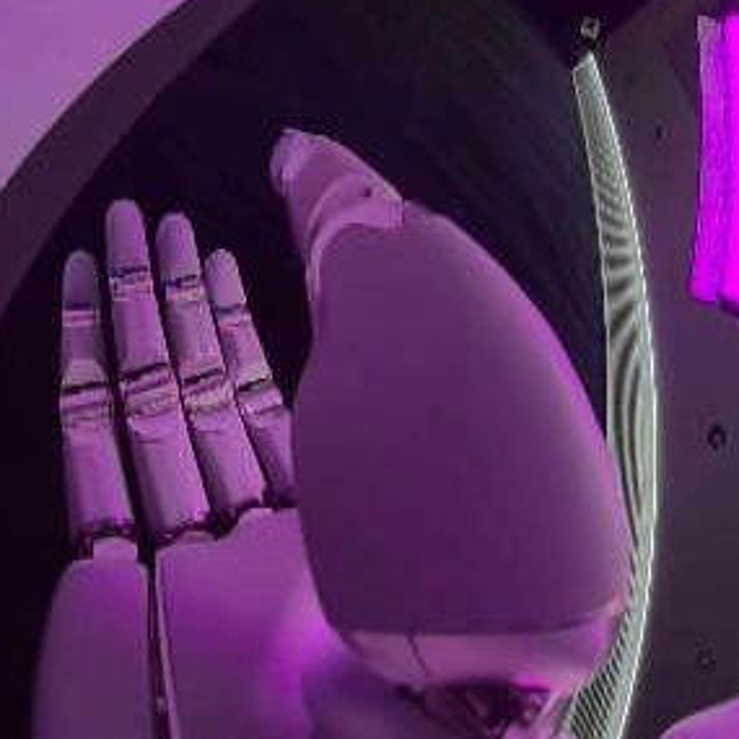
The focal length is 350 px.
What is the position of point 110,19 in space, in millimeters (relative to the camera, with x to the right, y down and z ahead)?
(-173, -183, 142)

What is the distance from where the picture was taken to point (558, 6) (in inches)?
66.47

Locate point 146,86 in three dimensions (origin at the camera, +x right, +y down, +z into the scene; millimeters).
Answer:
(-226, -225, 258)

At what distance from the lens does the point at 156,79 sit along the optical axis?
26.8cm

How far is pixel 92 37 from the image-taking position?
0.447ft

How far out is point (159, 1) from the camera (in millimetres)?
179

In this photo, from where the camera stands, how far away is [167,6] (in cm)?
19.4

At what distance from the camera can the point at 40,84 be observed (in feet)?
0.380

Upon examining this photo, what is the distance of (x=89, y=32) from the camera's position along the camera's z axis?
13.1 centimetres

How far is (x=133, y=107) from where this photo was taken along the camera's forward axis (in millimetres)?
257

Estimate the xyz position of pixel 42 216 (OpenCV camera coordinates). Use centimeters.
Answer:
(-27.0, -9.2, 19.7)

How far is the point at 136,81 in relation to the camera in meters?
0.235
